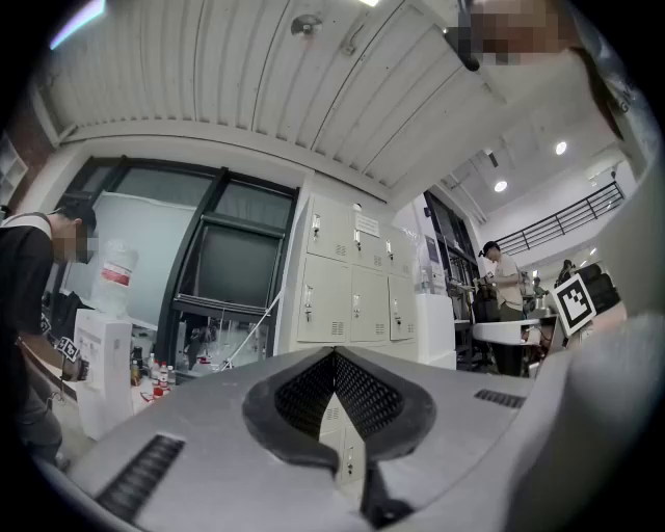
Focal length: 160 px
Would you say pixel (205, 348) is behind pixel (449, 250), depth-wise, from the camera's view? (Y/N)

N.

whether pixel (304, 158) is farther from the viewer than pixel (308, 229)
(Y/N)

Y.

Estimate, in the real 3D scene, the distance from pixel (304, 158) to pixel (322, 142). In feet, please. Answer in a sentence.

In the real scene, pixel (304, 158) and pixel (322, 142) are separated by 0.9 feet, point to point.

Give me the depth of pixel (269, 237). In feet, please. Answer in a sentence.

From the lens, pixel (269, 237) is about 5.2 feet away.

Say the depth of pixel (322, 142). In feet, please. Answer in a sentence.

Measured from the camera, pixel (322, 142) is 5.1 feet away.

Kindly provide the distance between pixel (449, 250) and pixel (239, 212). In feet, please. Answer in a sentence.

The straight-line distance between pixel (449, 250) and pixel (239, 212) is 14.7 feet.

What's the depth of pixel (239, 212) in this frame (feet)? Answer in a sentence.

Along the camera's viewing axis, pixel (239, 212) is 5.2 feet out.

